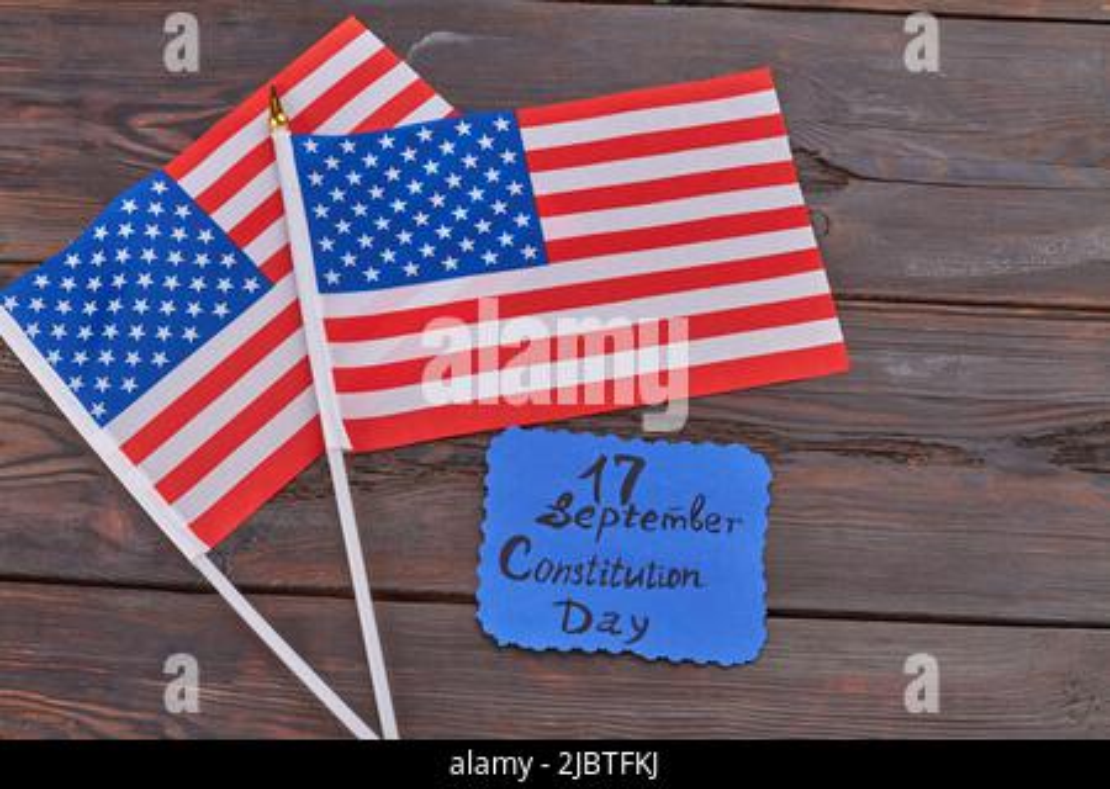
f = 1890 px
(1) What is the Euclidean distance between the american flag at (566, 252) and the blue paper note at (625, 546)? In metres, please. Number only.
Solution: 0.090
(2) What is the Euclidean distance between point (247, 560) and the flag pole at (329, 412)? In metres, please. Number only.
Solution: 0.051
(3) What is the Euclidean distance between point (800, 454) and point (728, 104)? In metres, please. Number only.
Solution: 0.108
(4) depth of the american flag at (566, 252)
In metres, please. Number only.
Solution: 0.568
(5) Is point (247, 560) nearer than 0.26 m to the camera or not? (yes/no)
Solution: No.
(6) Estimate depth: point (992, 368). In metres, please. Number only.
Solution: 0.572
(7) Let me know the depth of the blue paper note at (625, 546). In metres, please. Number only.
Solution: 0.564
